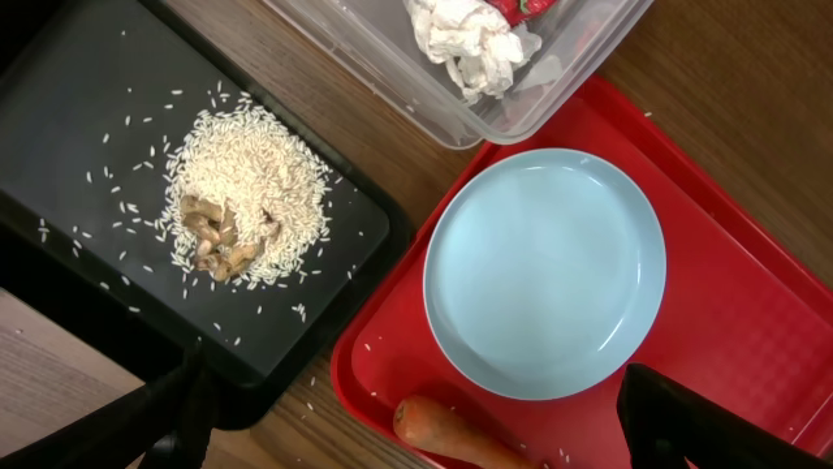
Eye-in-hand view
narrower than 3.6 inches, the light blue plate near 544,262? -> No.
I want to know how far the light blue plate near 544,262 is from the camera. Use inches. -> 12.7 inches.
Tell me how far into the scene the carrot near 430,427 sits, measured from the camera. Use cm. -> 29.4 centimeters.
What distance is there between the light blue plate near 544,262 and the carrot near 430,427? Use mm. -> 147 millimeters.
